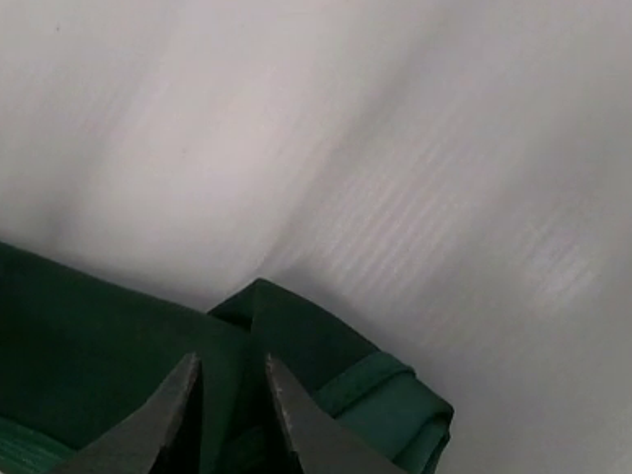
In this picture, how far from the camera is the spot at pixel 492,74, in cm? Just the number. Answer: 16.3
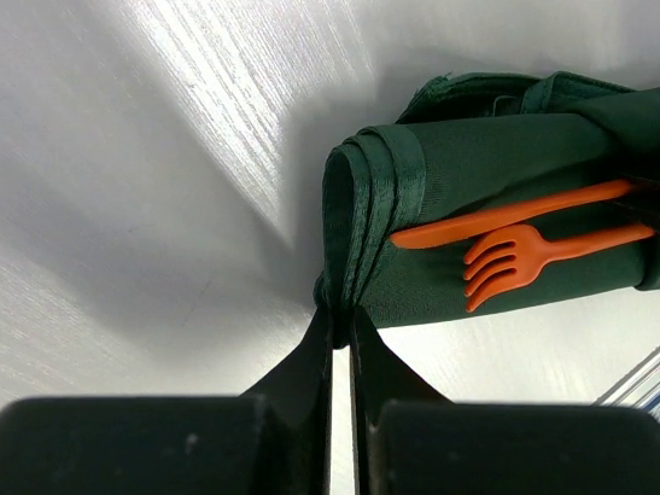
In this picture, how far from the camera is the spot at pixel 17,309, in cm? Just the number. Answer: 11.3
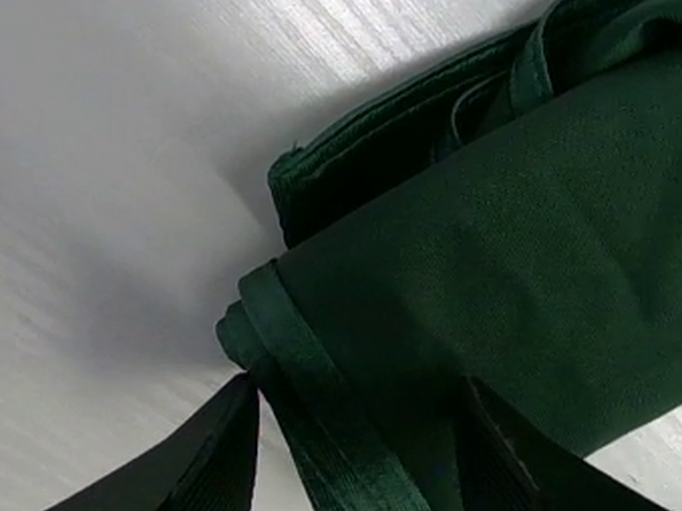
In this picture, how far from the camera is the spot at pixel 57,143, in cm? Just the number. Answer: 13.6
